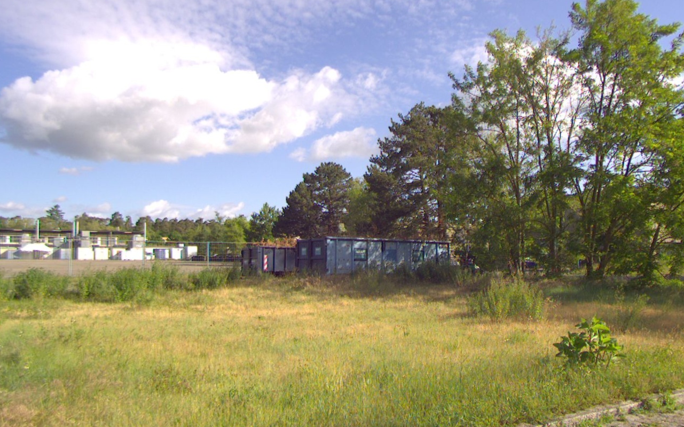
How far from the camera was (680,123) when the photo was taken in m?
18.8

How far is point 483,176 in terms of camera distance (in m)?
19.0

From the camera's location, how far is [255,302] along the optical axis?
13672 millimetres

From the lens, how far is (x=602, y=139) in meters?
16.7

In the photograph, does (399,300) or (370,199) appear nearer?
(399,300)

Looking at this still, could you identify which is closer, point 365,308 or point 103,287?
point 365,308

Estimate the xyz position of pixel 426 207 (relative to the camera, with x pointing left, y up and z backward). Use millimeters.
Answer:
(-9273, 579, -57612)

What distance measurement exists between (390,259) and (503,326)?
12.1m

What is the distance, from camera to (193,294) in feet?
47.8

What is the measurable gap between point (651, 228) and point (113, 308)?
16108 millimetres

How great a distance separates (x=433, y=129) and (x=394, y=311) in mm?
11916

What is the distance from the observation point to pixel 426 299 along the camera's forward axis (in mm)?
13645

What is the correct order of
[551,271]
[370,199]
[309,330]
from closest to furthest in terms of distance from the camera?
[309,330] < [551,271] < [370,199]

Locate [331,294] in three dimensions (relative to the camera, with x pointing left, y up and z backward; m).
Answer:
(0.30, -2.22, -14.77)

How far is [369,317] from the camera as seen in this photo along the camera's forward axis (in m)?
10.9

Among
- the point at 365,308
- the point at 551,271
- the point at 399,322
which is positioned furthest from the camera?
the point at 551,271

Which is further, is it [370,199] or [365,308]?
[370,199]

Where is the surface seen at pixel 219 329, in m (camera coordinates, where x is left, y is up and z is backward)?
(2.17, -1.97, -9.26)

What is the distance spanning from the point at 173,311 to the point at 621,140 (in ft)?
49.4

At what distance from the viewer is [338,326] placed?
986cm

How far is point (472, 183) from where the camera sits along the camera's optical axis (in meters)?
19.5

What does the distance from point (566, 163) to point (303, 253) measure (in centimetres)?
1034

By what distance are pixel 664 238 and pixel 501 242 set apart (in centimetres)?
656
